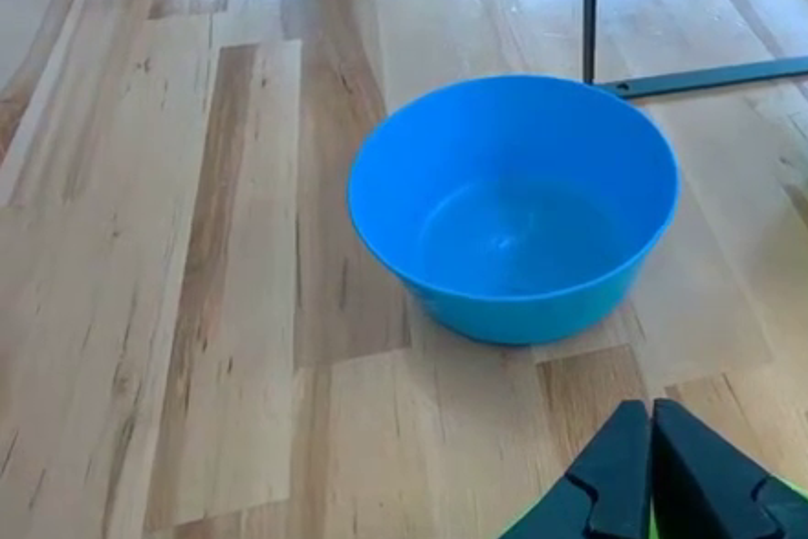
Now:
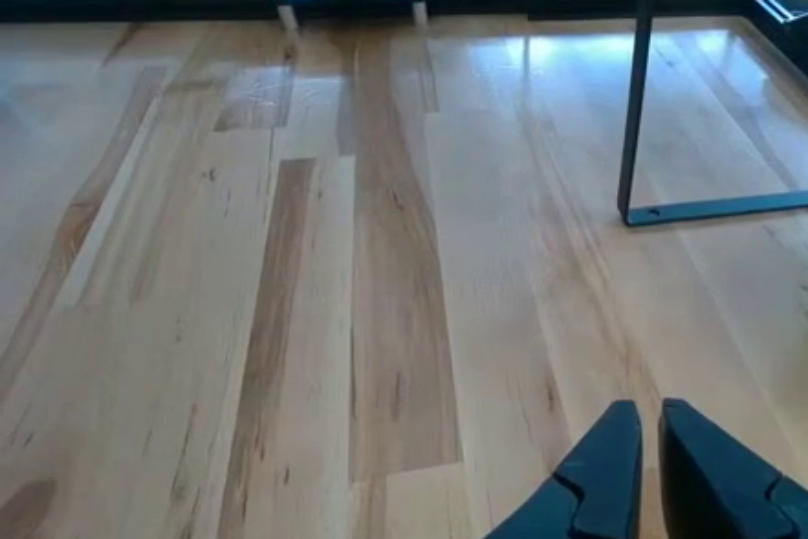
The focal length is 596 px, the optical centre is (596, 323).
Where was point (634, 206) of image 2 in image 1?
[601, 80]
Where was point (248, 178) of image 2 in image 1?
[186, 68]
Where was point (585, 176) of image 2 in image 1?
[550, 52]
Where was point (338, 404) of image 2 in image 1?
[282, 294]
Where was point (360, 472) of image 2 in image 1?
[305, 359]
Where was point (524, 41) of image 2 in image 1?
out of view
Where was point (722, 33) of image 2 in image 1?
out of view
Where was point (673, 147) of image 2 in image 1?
[648, 17]
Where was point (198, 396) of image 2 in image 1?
[138, 291]
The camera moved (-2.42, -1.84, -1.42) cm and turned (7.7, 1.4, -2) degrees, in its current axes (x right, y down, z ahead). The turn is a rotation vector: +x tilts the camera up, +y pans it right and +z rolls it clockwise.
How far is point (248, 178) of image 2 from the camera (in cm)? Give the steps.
Same point in image 1: (186, 68)
Lens distortion: small
With the camera's turn undone = (186, 68) rotated by (-7.7, -1.4, 2) degrees = (192, 141)
Parallax in x = 192 - 248 = -56 px
Pixels from centre = 192 - 596 = -404 px
Depth = (focal length · move right - pixels from centre · move ahead) / parallax = (596 · (-2.42) - (-404) · (-1.42)) / (-56) = (-1442.32 - 573.68) / (-56) = -2016 / (-56) = 36.0 cm
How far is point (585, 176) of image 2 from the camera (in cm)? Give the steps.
Same point in image 1: (550, 52)
Lens distortion: small
With the camera's turn undone = (550, 52) rotated by (-7.7, -1.4, 2) degrees = (546, 142)
Parallax in x = 546 - 585 = -39 px
Pixels from centre = 546 - 596 = -50 px
Depth = (focal length · move right - pixels from centre · move ahead) / parallax = (596 · (-2.42) - (-50) · (-1.42)) / (-39) = (-1442.32 - 71) / (-39) = -1513.32 / (-39) = 38.8 cm
